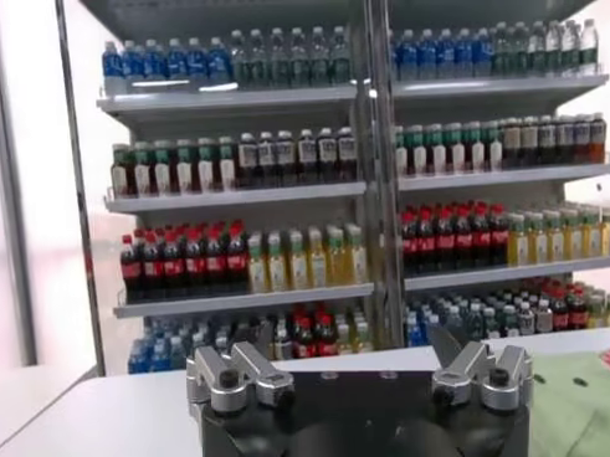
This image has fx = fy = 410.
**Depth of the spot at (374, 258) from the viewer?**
Approximately 1.43 m.

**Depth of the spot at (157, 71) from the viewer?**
Around 1.45 m.

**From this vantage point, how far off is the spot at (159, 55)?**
Around 1.45 m.

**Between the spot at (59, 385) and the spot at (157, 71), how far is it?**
That's roughly 1.14 m.

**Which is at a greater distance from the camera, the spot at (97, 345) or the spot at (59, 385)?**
Farther: the spot at (97, 345)

